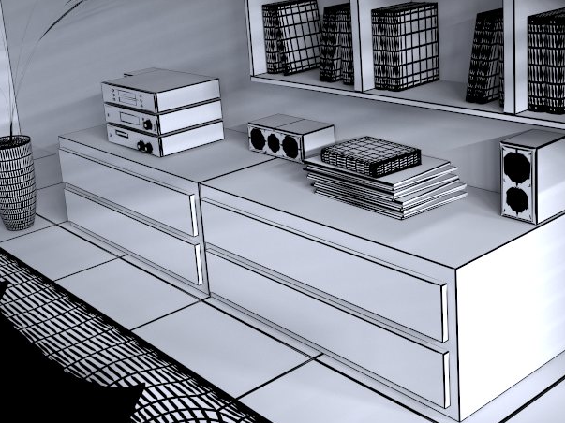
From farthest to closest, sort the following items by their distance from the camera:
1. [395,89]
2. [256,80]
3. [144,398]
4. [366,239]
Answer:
1. [256,80]
2. [395,89]
3. [366,239]
4. [144,398]

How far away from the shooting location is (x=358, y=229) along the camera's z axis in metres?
2.49

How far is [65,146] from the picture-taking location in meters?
3.79

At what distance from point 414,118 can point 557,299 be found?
75 centimetres

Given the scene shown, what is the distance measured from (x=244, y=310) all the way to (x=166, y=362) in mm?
1371

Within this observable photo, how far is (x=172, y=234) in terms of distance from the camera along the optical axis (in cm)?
322

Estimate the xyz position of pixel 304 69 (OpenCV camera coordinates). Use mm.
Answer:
(84, -522, 3016)

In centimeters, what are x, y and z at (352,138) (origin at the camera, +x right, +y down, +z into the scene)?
(27, -28, 314)

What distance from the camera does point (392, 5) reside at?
264cm

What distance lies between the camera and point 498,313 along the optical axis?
2376 millimetres

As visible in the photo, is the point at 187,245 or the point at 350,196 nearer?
the point at 350,196

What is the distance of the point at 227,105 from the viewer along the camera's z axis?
145 inches

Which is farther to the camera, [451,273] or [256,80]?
[256,80]

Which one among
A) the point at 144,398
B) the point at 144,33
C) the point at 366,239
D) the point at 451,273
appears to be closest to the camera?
the point at 144,398

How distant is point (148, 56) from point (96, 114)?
2.46 feet

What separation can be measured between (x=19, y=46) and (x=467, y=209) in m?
3.65

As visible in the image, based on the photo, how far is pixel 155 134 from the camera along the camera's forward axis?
3.31 m

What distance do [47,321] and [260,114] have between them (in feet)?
6.07

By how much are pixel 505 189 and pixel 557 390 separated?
0.58 m

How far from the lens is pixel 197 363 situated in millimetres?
2716

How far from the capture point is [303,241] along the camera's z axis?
2.60 meters

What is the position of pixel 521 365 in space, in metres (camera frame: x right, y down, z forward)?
(0.69, 0.44, 2.51)

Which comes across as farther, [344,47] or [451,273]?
[344,47]
